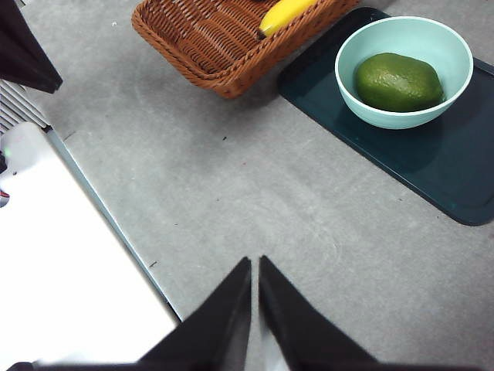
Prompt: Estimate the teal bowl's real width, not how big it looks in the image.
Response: 11.8 centimetres

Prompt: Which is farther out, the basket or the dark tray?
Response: the basket

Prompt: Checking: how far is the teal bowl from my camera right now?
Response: 35.3 centimetres

